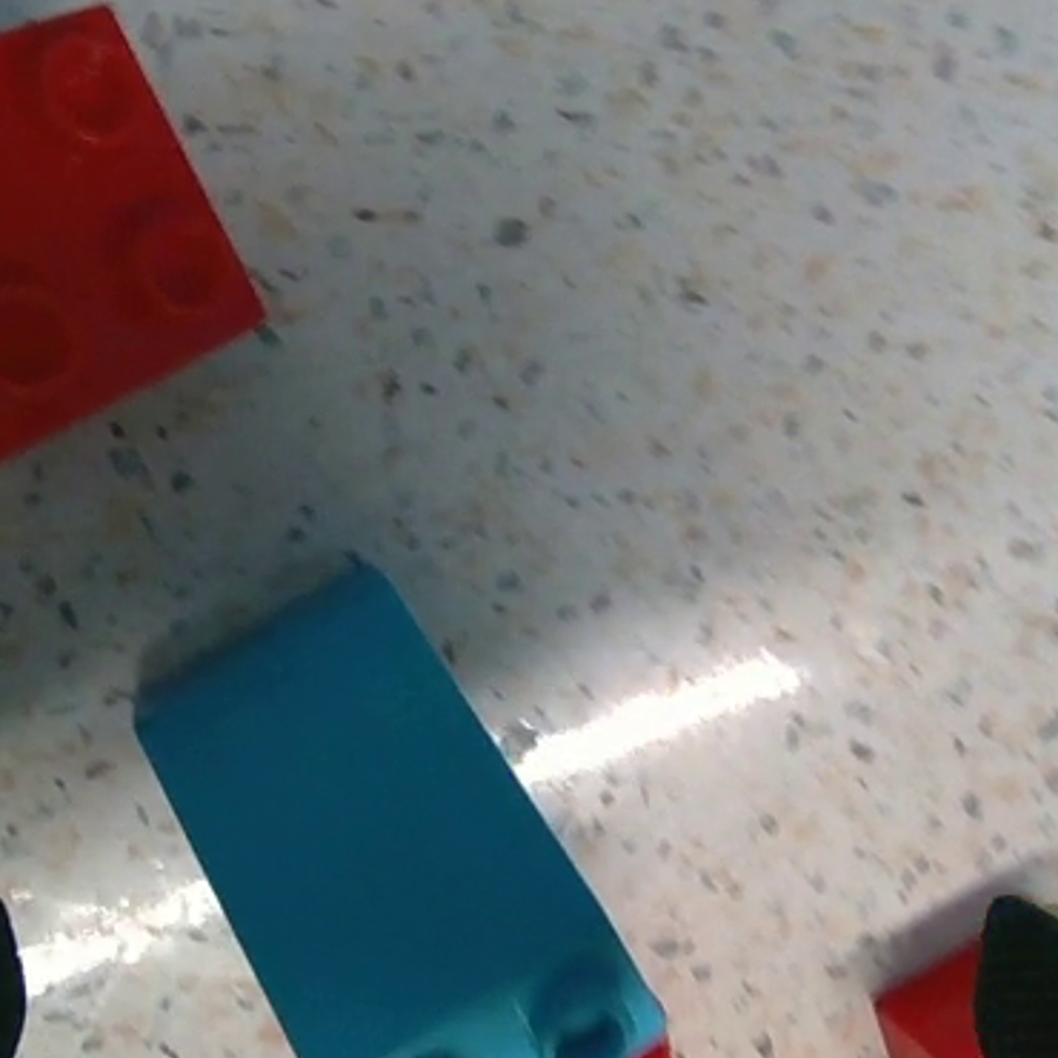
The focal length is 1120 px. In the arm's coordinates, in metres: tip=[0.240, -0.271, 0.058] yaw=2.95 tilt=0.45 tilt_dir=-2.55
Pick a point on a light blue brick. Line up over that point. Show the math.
Light blue brick: at (384, 896)
Where the gripper would land: (454, 891)
Gap right in the picture ~ -0.007 m
Gap up in the picture ~ -0.001 m
Picture right, in the arm's axes = (cos(yaw), sin(yaw)) = (cos(2.95), sin(2.95)) = (-0.982, 0.190)
Picture up, in the arm's axes = (-sin(yaw), cos(yaw)) = (-0.190, -0.982)
Move = gap right * picture right + gap up * picture up = -0.007 * (-0.982, 0.190) + (-0.001) * (-0.190, -0.982) = (0.007, 0.000) m
Target = tip + move = (0.240, -0.271) + (0.007, 0.000) = (0.247, -0.271) m
Length of the move = sqrt(0.007**2 + 0.000**2) = 0.007 m
Lined up already (within 0.02 m)? 0.007 < 0.02, so yes
